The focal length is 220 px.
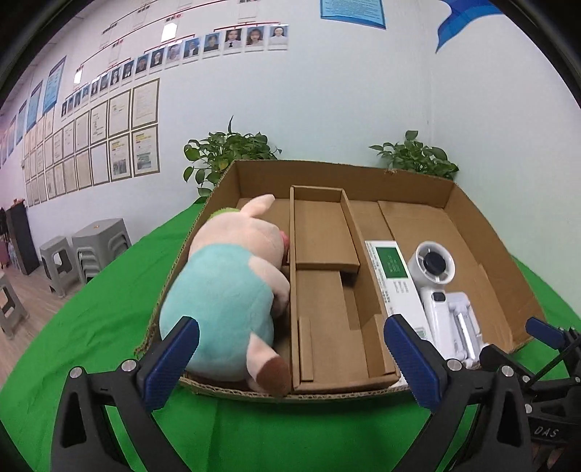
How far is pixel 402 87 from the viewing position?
885mm

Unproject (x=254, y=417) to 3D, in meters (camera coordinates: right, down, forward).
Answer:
(-0.034, 0.148, 0.166)

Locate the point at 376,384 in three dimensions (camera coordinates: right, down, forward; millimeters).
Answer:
(63, 96, 140)

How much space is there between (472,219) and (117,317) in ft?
2.07

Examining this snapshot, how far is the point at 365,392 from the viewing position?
14.3 cm

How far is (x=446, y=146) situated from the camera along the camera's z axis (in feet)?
2.80

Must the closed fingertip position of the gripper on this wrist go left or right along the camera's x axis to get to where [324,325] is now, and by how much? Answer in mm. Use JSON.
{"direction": "right", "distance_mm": 30}

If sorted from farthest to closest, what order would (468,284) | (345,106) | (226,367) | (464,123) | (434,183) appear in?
(345,106) > (464,123) > (434,183) > (468,284) > (226,367)

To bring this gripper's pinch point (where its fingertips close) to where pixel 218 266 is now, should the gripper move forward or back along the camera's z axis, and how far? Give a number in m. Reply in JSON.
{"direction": "forward", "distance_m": 0.039}

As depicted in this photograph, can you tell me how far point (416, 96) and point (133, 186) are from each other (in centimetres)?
184.6

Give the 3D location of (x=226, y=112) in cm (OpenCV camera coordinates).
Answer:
(-35.7, -78.3, 103.1)

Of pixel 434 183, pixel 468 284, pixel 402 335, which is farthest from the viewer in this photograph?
pixel 434 183

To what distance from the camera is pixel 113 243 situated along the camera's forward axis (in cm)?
101.7

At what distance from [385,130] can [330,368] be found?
1243mm

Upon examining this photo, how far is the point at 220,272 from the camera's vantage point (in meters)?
0.17

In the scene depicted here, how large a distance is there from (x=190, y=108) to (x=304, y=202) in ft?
3.92

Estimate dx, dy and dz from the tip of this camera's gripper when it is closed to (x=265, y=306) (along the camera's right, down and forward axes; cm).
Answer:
(-1.9, 0.4, 3.5)

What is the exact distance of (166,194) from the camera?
123.6 cm

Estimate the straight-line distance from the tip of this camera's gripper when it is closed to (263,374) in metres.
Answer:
0.05

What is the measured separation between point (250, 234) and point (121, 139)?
5.282 ft

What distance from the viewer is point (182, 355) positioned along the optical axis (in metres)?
0.09

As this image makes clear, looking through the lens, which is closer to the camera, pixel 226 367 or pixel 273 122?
pixel 226 367

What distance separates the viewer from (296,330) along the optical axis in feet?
0.57

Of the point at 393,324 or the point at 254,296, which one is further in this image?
the point at 254,296

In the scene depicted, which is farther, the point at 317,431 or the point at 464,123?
the point at 464,123

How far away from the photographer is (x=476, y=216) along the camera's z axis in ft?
1.03

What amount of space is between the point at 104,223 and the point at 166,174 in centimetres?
50.1
